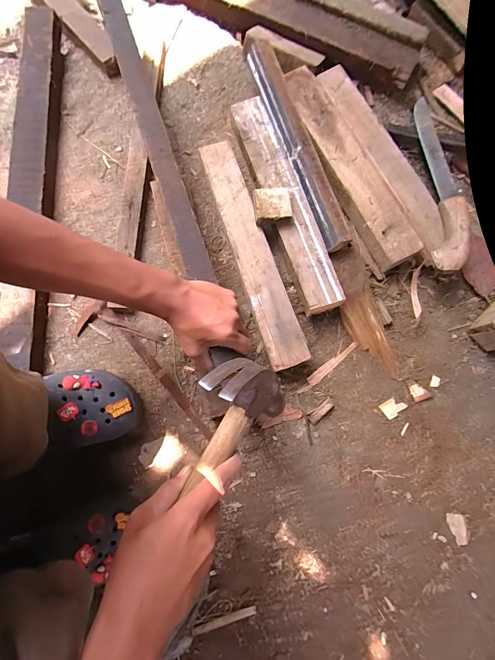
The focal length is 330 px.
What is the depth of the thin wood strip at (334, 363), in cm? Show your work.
Edges: (308, 384), (355, 343)
True size ≈ 10.5 cm
Size in the image = sqrt((355 - 308)^2 + (384 - 343)^2) = 62 px
Depth = focal length * true size / size in the image = 330 * 10.5 / 62 = 55.9 cm
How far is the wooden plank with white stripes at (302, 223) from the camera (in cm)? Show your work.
Edges: (245, 101), (329, 310)
True size ≈ 38.1 cm
Size in the image = sqrt((329 - 245)^2 + (310 - 101)^2) = 225 px
Depth = focal length * true size / size in the image = 330 * 38.1 / 225 = 55.9 cm
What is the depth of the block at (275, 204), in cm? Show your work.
Edges: (253, 206), (291, 206)
True size ≈ 6.1 cm
Size in the image = 291 - 253 = 38 px
Depth = focal length * true size / size in the image = 330 * 6.1 / 38 = 53.0 cm
